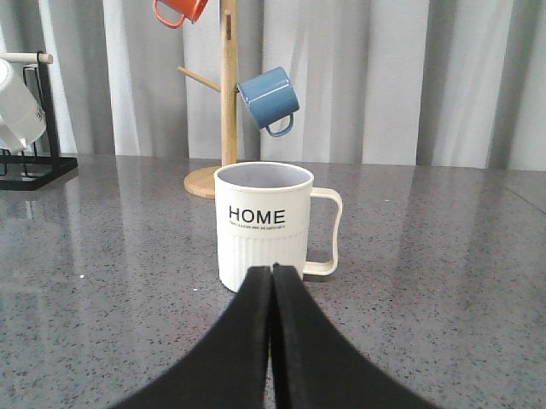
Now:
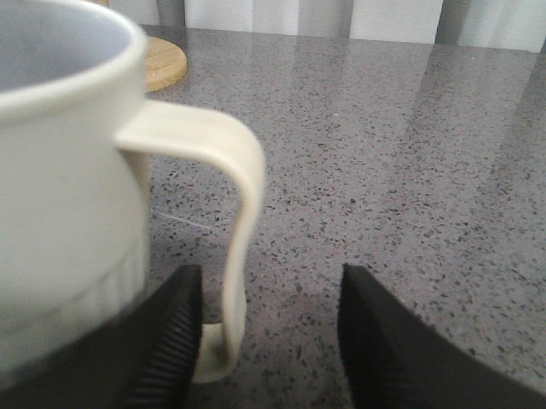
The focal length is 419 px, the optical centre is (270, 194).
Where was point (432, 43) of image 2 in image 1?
[414, 165]
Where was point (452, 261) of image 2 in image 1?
[416, 256]
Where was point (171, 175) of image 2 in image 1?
hidden
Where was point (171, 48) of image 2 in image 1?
hidden
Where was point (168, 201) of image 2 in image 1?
hidden
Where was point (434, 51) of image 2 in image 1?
[416, 170]
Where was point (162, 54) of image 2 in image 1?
hidden
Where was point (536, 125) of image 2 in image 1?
[469, 207]
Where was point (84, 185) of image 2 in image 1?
[308, 204]
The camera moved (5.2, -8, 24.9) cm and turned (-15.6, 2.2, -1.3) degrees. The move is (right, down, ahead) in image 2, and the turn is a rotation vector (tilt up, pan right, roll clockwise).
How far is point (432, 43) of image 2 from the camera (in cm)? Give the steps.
Match in image 1: (414, 165)
Lens distortion: small
Without the rotation = (414, 165) rotated by (15.6, -2.2, 1.3) degrees = (406, 50)
Parallax in x = 406 - 432 = -26 px
Pixels from centre = 406 - 270 = 136 px
Depth = (focal length · move right - pixels from centre · move ahead) / parallax = (419 · 5.2 - 136 · 24.9) / (-26) = (2178.8 - 3386.4) / (-26) = -1207.6 / (-26) = 46.4 cm
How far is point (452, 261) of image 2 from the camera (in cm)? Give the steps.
Match in image 1: (416, 256)
Lens distortion: small
Without the rotation = (416, 256) rotated by (15.6, -2.2, 1.3) degrees = (397, 144)
Parallax in y = 144 - 261 = -117 px
Pixels from centre = 144 - 194 = -50 px
Depth = (focal length · move down - pixels from centre · move ahead) / parallax = (419 · (-8) - (-50) · 24.9) / (-117) = (-3352 - (-1245)) / (-117) = -2107 / (-117) = 18.0 cm
